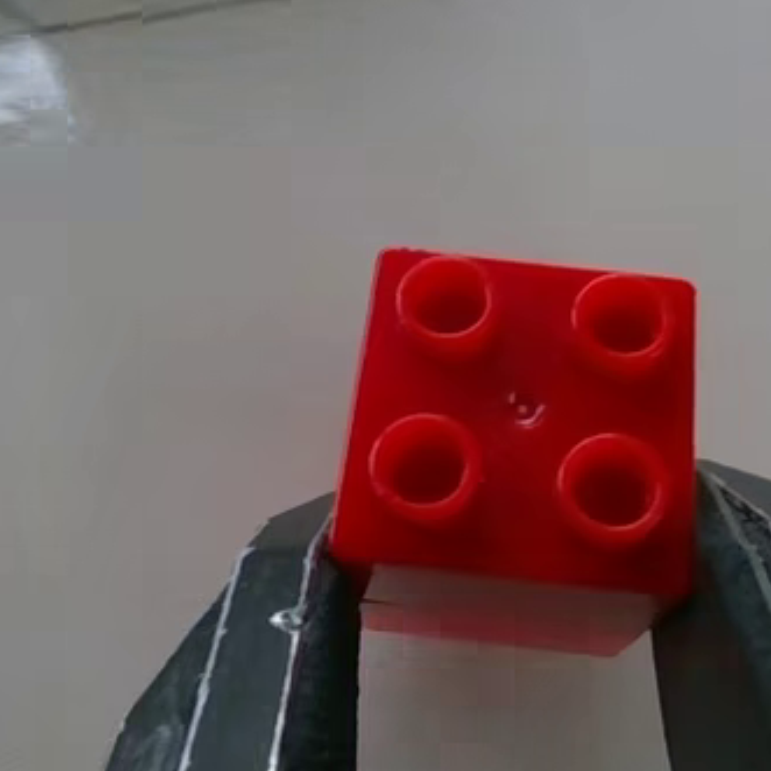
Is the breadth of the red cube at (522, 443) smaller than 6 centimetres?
Yes.
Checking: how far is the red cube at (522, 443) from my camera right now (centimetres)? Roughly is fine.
8 centimetres from the camera.
